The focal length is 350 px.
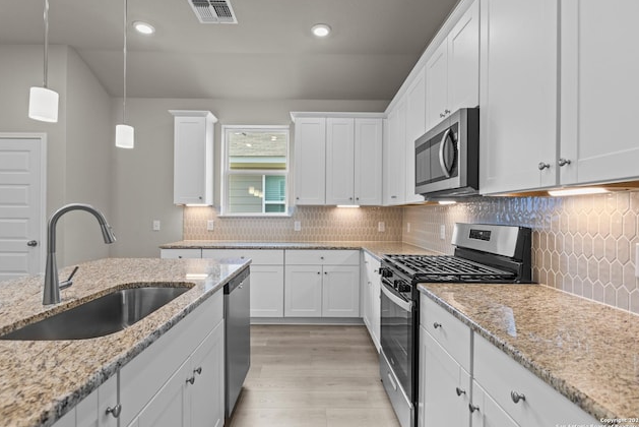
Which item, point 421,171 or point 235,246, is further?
point 235,246

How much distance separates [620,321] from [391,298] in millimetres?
1191

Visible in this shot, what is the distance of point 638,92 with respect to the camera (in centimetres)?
90

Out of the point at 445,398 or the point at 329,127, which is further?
the point at 329,127

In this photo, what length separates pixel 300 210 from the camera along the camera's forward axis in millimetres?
4515

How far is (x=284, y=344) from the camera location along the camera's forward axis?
3373 millimetres

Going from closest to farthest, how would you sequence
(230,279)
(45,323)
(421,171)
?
(45,323) < (230,279) < (421,171)

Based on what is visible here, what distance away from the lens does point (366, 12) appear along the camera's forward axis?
318 cm

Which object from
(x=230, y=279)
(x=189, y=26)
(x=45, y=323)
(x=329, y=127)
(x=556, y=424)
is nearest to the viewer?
(x=556, y=424)

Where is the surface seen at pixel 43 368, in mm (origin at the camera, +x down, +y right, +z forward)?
(343, -612, 773)

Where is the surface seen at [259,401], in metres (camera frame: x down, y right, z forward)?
(1.26, -0.40, 2.36)

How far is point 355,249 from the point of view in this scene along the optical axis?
3.93 metres

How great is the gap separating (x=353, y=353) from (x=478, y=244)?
157 centimetres

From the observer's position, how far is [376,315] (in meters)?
3.09

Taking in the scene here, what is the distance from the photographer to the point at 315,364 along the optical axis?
9.55 feet

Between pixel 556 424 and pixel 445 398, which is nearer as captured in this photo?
pixel 556 424

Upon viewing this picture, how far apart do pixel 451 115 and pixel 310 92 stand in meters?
2.71

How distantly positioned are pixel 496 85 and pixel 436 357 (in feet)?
4.11

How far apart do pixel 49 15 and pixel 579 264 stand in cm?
465

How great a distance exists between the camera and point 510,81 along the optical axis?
1479 millimetres

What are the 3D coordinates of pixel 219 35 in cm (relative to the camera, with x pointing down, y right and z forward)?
(-180, -100, 352)

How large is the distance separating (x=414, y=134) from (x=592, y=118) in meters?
1.93

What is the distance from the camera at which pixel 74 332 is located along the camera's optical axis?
4.63 feet
